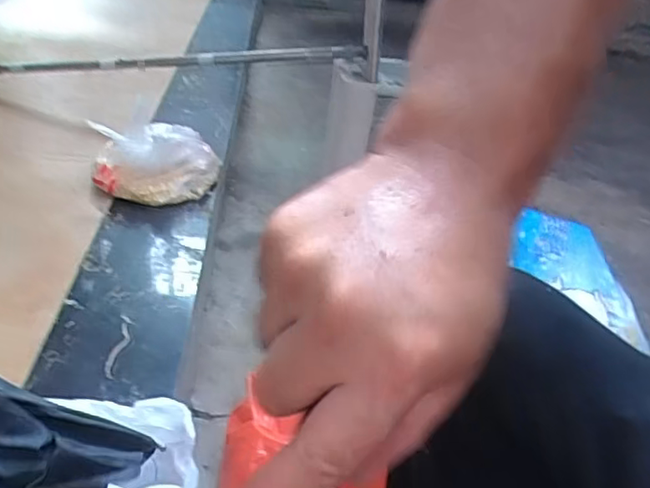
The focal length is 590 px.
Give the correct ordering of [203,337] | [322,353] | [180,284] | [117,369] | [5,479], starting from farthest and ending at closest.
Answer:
[203,337], [180,284], [117,369], [5,479], [322,353]

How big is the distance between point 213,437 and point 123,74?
4.246ft

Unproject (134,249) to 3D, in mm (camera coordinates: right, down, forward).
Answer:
(-368, 10, 1140)

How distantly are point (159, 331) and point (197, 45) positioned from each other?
2151 millimetres

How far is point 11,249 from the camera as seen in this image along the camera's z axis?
116.3 cm

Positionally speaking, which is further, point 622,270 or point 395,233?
point 622,270

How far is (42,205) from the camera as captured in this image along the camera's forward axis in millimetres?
1299

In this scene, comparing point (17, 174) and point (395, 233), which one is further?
point (17, 174)

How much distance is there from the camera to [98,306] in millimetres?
989

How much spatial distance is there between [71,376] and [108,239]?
0.376 metres

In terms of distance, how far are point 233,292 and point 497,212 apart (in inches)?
43.96

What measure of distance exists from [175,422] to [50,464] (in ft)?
1.426

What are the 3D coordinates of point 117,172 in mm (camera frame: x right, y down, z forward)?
(-459, -158, 1307)

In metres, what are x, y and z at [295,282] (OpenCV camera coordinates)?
(-0.010, 0.013, 0.197)

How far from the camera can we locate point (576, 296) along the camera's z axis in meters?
1.086

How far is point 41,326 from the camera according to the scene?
95.0cm

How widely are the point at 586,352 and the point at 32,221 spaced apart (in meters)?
1.149

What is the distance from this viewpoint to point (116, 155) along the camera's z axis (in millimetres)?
1314

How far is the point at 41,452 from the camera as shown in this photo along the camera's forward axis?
0.242 m

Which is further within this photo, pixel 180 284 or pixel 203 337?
pixel 203 337

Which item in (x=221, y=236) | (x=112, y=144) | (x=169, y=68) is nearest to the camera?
(x=112, y=144)

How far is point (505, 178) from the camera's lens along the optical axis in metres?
0.218

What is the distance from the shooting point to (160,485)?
24.94 inches
